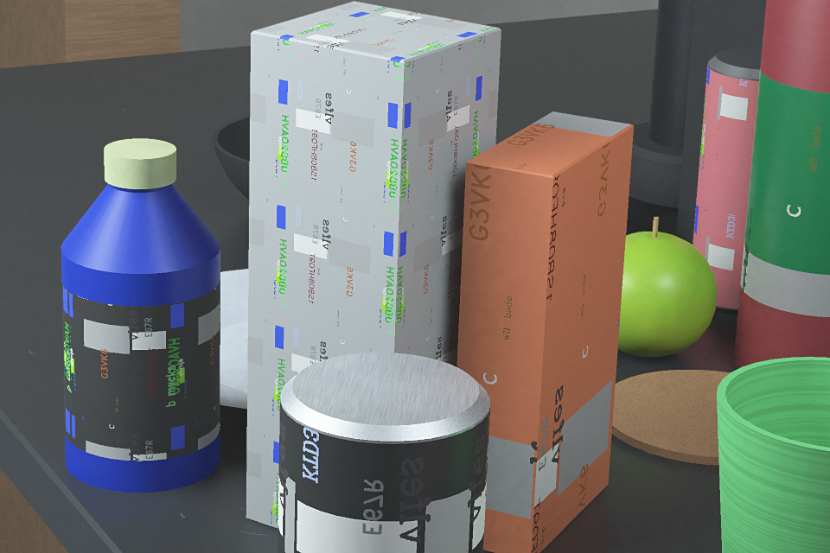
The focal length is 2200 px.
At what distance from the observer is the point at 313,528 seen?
76.1 cm

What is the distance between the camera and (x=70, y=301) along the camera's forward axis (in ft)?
3.031

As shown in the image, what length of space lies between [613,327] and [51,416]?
0.267m

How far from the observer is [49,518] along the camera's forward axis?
3.160 feet

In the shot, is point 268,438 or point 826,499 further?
point 268,438

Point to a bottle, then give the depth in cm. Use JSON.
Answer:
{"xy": [141, 330], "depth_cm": 91.3}

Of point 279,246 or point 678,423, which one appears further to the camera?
point 678,423

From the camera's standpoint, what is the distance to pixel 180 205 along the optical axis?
3.031 feet

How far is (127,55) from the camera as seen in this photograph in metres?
2.293

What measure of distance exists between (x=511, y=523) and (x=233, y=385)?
0.668ft

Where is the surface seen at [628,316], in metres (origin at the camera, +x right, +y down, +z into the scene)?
(0.104, 0.020, 1.075)

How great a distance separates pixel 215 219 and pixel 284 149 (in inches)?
17.16

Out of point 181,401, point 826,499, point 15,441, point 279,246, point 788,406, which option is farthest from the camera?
point 15,441

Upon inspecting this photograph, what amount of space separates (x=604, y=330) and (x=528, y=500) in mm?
85

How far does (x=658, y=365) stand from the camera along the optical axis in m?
1.096

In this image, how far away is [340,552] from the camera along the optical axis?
29.83 inches

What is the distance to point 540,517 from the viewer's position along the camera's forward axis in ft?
2.922

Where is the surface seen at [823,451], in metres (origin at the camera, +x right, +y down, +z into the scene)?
(0.135, 0.058, 0.728)
